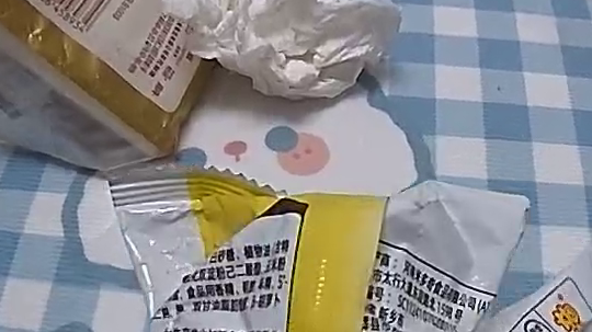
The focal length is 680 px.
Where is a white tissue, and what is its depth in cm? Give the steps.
Location: (296, 35)
Edges: (188, 26), (389, 41)
Size in pixels = sqrt((389 - 188)**2 + (41 - 26)**2) = 202 px
True size ~ 5.9 cm
Depth = focal length * true size / size in pixels = 680 * 5.9 / 202 = 19.9 cm
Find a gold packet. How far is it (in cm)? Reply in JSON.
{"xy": [58, 50], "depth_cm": 17.4}
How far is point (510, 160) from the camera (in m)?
0.20
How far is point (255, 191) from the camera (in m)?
0.12
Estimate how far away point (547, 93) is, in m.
0.21
